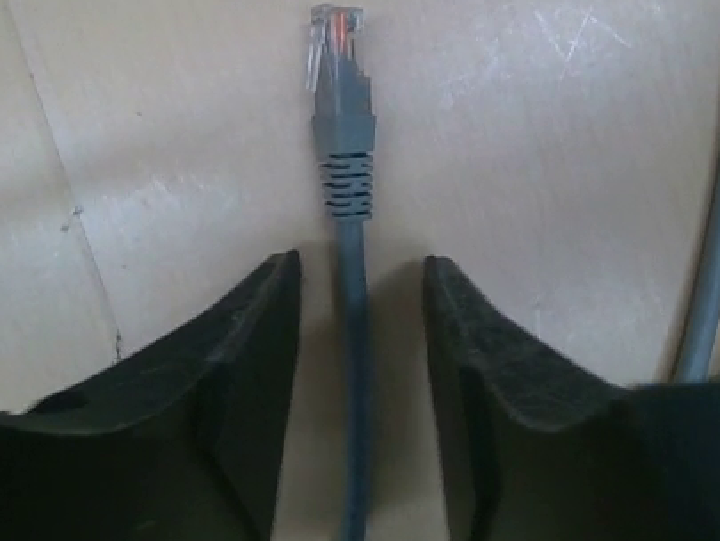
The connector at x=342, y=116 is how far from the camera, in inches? 5.5 inches
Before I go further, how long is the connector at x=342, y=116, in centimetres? 4.5 centimetres
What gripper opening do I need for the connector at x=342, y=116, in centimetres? 1.2 centimetres
